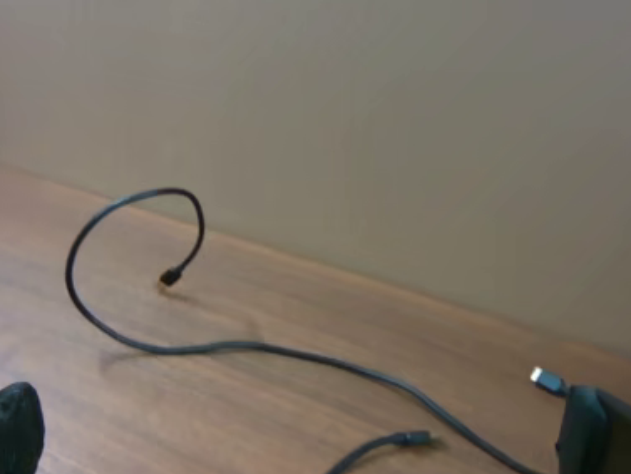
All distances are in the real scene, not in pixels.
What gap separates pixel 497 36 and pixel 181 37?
36.5cm

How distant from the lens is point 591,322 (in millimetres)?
581

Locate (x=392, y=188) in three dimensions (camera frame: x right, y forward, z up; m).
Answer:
(0.087, 0.612, 0.055)

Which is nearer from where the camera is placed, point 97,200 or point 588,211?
point 588,211

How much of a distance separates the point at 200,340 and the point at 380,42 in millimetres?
351

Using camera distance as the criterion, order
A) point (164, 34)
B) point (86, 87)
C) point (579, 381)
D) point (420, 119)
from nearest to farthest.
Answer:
point (579, 381)
point (420, 119)
point (164, 34)
point (86, 87)

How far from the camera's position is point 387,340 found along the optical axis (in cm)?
54.0

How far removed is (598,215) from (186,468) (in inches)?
17.49

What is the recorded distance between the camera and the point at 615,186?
1.730 feet

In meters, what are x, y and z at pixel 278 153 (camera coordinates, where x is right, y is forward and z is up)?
(-0.044, 0.650, 0.101)

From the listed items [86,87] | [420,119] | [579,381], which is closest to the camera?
[579,381]

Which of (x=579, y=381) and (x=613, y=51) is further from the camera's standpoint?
(x=579, y=381)

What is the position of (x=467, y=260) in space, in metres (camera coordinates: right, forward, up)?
(0.170, 0.608, -0.026)

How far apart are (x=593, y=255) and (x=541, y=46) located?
0.714 ft

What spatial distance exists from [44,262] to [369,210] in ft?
1.195

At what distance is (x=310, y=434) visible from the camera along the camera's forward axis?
1.355ft

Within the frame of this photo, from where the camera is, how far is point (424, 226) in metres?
0.614

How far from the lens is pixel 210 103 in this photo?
0.661m

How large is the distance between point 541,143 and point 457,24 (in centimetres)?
14.5

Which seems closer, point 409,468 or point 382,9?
point 409,468

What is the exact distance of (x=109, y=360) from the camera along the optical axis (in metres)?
0.457

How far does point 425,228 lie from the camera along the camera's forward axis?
2.013 feet

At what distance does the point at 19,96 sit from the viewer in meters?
0.772
